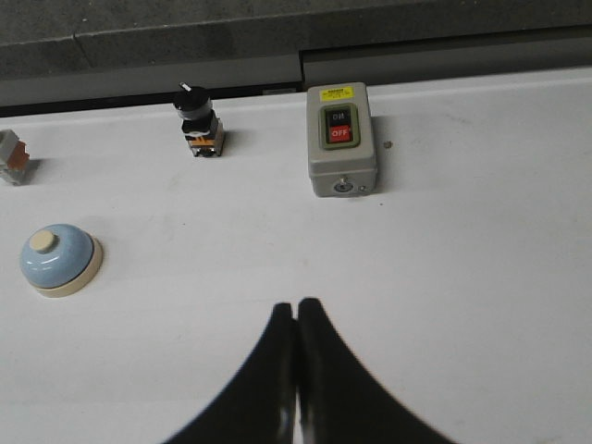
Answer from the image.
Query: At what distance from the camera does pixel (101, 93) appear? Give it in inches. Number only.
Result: 21.1
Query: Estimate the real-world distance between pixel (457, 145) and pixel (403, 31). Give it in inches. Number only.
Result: 4.8
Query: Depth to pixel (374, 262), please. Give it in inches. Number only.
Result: 14.7
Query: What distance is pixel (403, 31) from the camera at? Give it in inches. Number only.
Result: 17.5
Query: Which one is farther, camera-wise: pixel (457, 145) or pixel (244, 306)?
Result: pixel (457, 145)
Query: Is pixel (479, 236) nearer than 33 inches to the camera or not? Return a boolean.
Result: True
